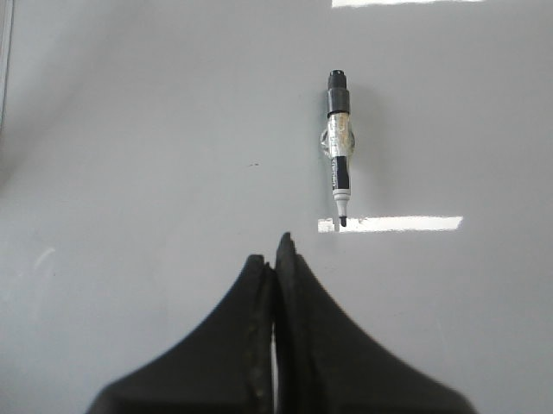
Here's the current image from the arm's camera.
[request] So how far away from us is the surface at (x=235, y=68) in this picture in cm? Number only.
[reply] 39.4
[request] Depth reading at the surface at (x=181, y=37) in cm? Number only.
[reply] 40.3
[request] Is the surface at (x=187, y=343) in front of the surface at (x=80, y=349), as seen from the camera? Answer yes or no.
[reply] yes
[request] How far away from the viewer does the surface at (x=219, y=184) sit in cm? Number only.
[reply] 37.5
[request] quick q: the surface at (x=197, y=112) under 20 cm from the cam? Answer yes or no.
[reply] no
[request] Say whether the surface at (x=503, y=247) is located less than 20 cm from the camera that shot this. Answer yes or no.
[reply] no
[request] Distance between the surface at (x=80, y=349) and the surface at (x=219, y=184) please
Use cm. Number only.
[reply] 17.9
